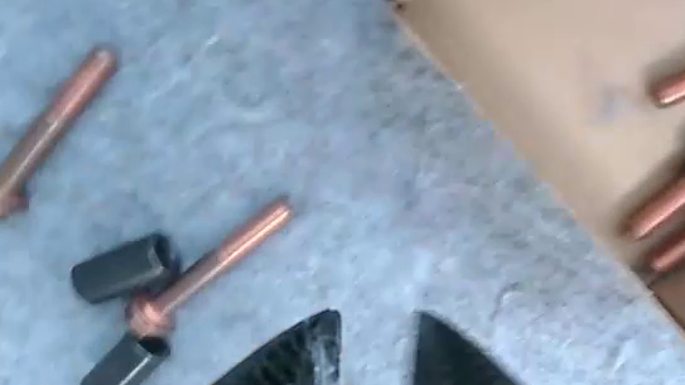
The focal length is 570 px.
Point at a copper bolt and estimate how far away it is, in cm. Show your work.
Position in the image: (149, 314)
Endpoints: (132, 329), (287, 221)
Span in pixels = sqrt((287 - 132)**2 + (329 - 221)**2) = 189 px
Actual span ~ 7.0 cm
Distance = focal length * actual span / span in pixels = 570 * 7.0 / 189 = 21.1 cm
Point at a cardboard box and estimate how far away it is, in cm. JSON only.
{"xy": [553, 15], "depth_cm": 18.6}
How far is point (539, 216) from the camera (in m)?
0.211
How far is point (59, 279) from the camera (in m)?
0.219
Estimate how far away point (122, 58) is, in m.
0.192
